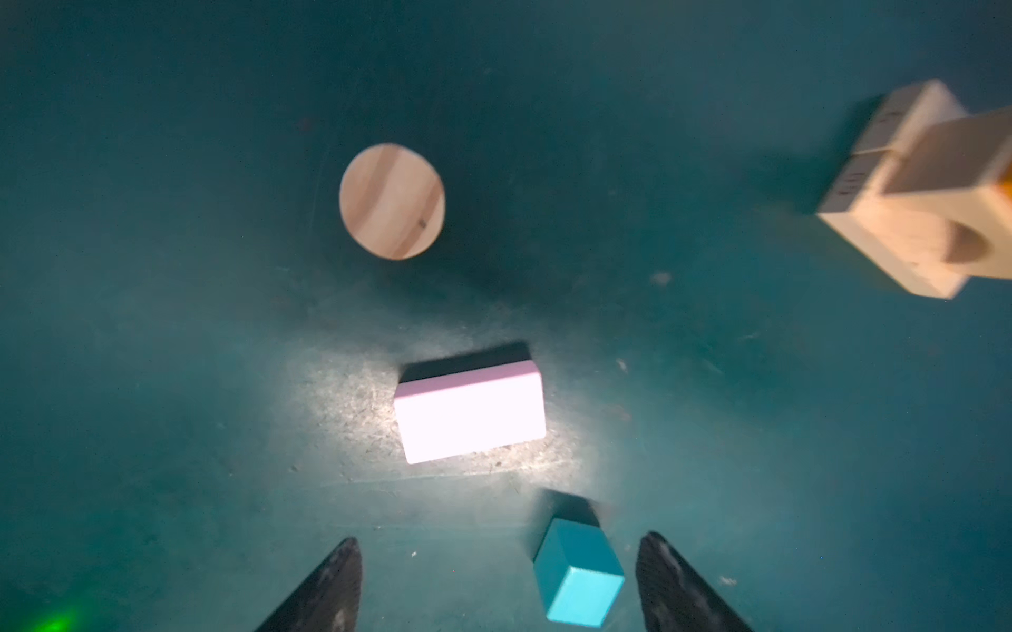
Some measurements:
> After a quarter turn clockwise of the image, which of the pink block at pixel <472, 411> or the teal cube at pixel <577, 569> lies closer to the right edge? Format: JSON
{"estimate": "the pink block"}
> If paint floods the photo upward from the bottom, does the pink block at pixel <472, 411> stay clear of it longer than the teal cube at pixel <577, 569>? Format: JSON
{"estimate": "yes"}
